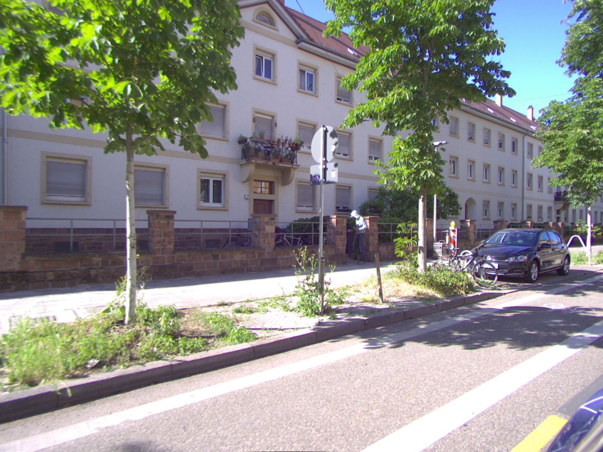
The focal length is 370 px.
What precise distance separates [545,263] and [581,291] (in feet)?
6.45

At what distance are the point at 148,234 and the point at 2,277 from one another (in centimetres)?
285

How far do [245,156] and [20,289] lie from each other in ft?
36.3

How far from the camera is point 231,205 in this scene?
16.7m

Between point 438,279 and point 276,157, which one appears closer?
point 438,279

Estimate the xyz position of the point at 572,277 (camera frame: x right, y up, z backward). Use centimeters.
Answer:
(820, -150, -1154)

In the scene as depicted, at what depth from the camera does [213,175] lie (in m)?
16.3

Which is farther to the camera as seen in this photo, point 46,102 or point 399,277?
point 399,277

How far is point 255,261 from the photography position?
10.4 metres

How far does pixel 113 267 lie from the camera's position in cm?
810

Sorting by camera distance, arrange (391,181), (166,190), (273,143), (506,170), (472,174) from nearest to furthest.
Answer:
(391,181) < (166,190) < (273,143) < (472,174) < (506,170)

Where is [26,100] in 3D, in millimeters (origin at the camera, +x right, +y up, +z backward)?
(-2883, 1262, -3836)

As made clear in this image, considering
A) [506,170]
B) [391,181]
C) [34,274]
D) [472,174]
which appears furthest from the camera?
[506,170]

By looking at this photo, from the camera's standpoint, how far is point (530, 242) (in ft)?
36.1

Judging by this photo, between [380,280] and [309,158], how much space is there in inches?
463

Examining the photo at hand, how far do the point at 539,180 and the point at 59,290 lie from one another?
1687 inches

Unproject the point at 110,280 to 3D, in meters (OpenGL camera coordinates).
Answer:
(-4.16, -1.13, -8.06)

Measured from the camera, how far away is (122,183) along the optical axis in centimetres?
1383

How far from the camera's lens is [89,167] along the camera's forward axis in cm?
1309

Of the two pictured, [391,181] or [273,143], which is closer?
[391,181]

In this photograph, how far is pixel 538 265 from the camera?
34.5 ft

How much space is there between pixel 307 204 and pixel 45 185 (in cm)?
1152

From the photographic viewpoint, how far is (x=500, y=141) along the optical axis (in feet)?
108
